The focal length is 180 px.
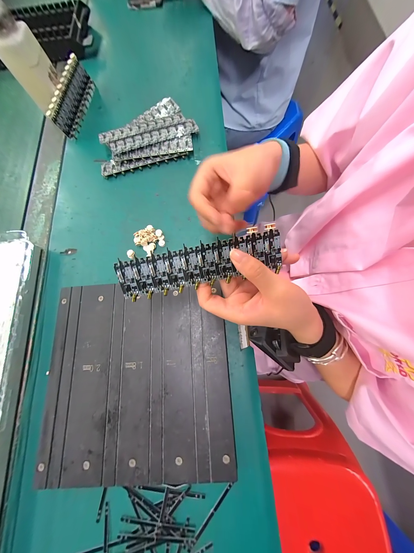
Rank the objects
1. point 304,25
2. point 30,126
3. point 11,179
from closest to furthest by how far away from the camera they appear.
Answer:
point 11,179 → point 30,126 → point 304,25

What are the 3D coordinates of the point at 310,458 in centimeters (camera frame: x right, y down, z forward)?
(23.9, 41.9, 40.9)

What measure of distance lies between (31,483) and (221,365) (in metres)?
0.251

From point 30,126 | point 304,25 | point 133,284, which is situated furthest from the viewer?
point 304,25

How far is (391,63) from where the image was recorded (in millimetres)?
167

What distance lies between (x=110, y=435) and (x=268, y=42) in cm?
77.6

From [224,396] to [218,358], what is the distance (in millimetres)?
44

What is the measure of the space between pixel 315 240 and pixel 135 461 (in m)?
0.351

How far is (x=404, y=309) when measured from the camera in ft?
0.506

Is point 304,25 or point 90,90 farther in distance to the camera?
point 304,25

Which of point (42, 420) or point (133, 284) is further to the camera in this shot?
point (42, 420)

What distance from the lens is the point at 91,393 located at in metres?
0.218

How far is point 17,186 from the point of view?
0.319 meters

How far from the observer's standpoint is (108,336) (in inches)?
9.28

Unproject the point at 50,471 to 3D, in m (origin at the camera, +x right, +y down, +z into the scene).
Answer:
(-0.178, 0.221, 0.202)

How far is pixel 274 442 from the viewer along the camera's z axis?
1.484 feet

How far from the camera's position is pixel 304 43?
48.6 cm

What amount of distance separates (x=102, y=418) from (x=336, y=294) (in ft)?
1.030

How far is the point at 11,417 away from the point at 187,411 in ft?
0.676

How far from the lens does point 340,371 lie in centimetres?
23.4

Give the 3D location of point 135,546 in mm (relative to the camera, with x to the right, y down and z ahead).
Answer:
(-76, 288, 189)

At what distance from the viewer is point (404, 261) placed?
157mm

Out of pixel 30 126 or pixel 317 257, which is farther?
pixel 30 126
